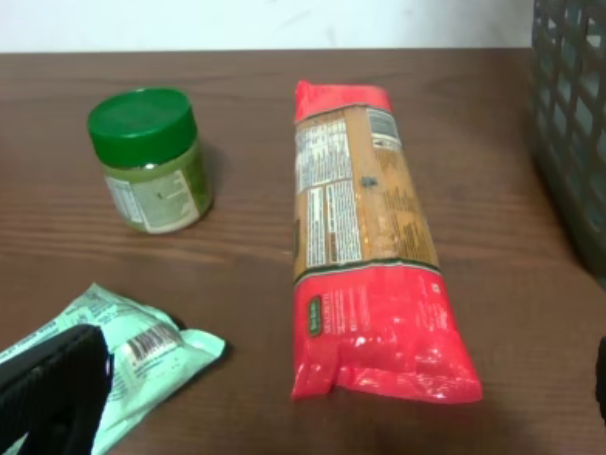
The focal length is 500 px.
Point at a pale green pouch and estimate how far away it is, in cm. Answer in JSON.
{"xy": [160, 353], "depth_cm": 24.0}
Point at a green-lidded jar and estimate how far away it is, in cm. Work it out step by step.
Pixel: (142, 123)
Edge pixels: (133, 92), (168, 230)
Span in the image = sqrt((168 - 133)**2 + (230 - 92)**2) = 142 px
Actual span ~ 9.8 cm
Distance from the camera = focal length * actual span / span in the image = 500 * 9.8 / 142 = 34.5 cm
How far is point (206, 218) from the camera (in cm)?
36.7
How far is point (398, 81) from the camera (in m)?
0.539
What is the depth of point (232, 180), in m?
0.405
